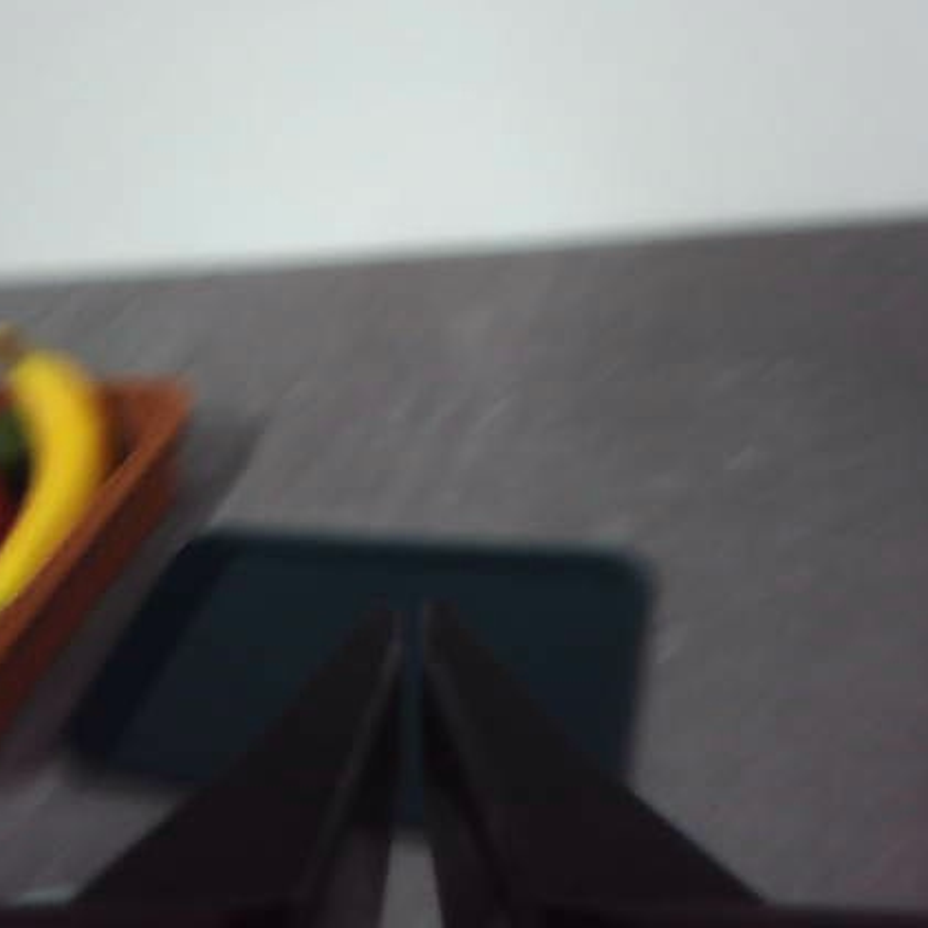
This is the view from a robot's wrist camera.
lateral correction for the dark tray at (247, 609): left
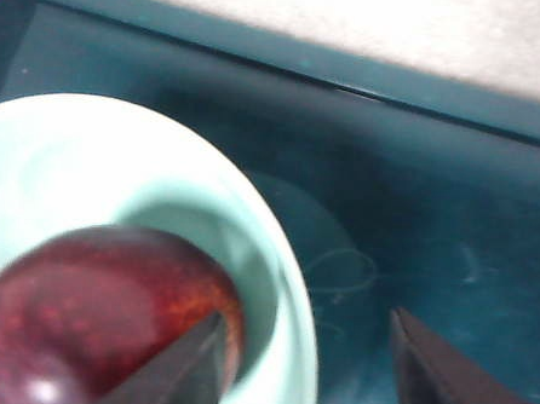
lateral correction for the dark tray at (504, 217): right
